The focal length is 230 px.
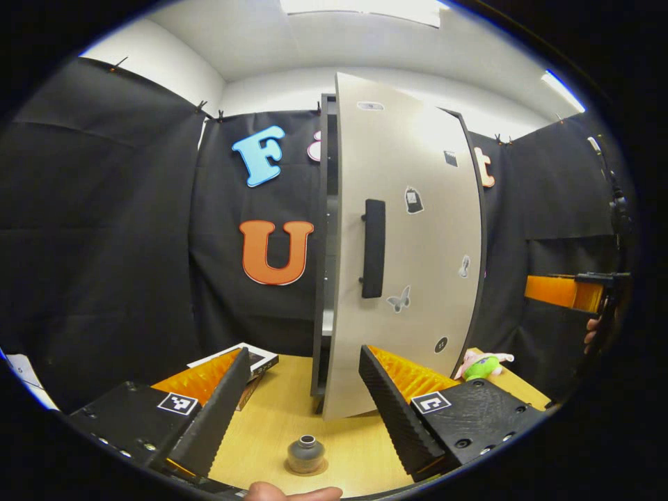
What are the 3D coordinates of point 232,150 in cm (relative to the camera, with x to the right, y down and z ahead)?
(-46.5, -54.5, 87.8)

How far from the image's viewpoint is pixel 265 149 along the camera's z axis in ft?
2.921

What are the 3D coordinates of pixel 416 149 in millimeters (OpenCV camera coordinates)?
(140, -186, 315)

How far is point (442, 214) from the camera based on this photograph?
1.108 ft

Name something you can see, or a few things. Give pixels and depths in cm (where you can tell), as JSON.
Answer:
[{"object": "black bar handle", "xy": [374, 248], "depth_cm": 27.7}, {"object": "green plush toy", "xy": [482, 364]}, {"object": "small grey metal bottle", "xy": [305, 453]}, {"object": "light wooden worktop", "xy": [277, 417], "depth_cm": 40.6}]

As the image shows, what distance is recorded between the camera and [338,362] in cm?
27.8

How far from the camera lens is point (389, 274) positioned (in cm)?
29.8

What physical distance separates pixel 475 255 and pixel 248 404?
69.8 cm

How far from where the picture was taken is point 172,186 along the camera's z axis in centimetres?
69.0

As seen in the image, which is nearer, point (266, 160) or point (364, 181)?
point (364, 181)

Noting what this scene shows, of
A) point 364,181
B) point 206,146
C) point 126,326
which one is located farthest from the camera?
point 206,146

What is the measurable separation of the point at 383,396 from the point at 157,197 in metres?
0.936

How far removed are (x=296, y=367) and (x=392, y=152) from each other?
798 millimetres

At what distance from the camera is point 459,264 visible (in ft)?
1.185

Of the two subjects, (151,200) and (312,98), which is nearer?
(151,200)

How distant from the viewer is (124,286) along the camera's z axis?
1.641ft

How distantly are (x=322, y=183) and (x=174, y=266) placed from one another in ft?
2.363

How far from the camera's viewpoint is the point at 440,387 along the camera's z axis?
82mm
